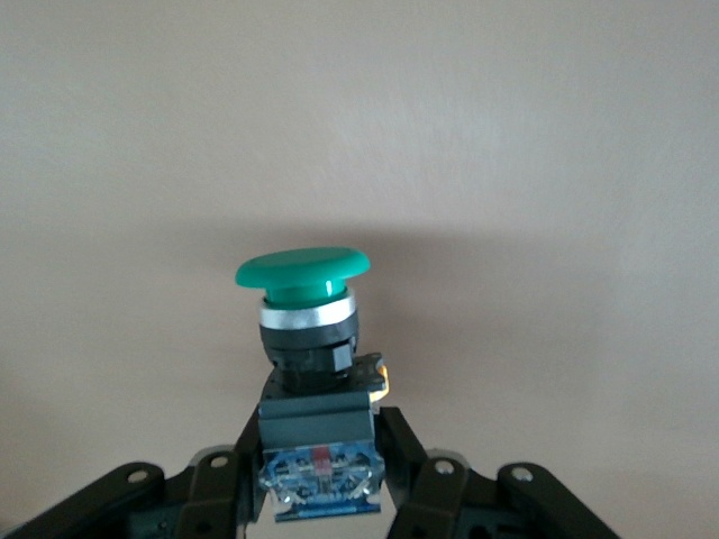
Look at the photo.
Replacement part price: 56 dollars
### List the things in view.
Push button, black gripper fingers, pale surface

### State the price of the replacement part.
56 dollars

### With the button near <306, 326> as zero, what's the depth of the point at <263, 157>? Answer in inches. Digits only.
5.6

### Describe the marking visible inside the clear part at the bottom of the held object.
There is a small reddish patch in the middle of it.

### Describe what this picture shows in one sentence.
A green mushroom-head push button with a translucent blue contact block is held between two black gripper fingers in front of a plain pale surface.

